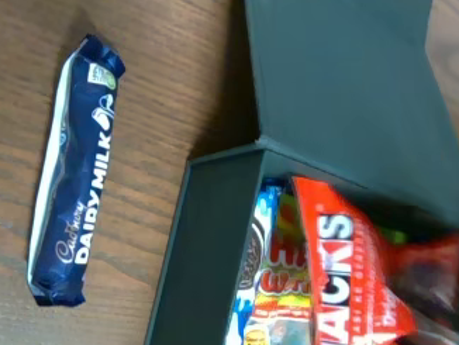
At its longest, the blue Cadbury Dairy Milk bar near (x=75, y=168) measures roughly 147 mm.
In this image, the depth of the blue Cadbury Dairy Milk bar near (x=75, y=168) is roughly 247 mm.
